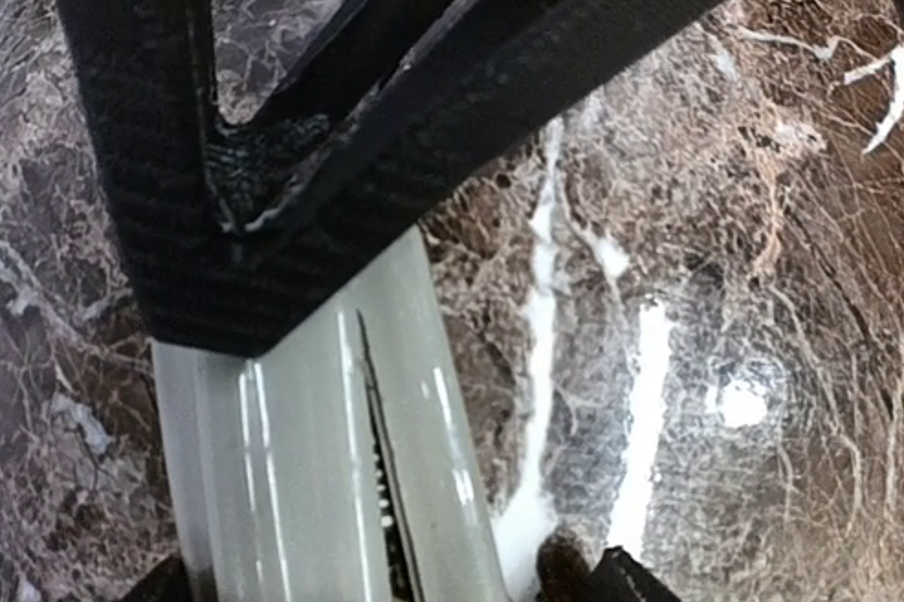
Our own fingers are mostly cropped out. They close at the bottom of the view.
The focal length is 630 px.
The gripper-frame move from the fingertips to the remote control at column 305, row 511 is 1.2 cm to the left, 2.6 cm up and 0.6 cm back.
